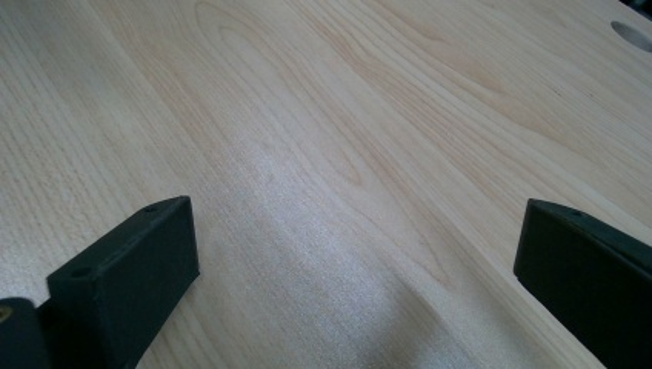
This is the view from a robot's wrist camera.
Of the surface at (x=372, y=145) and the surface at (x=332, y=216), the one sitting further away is the surface at (x=372, y=145).
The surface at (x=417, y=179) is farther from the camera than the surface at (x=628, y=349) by 8.5cm.
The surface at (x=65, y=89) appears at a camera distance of 12.0cm.
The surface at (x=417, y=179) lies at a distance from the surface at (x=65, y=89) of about 14.1cm.
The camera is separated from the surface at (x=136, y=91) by 12.9cm.
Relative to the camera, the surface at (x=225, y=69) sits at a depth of 14.8cm.
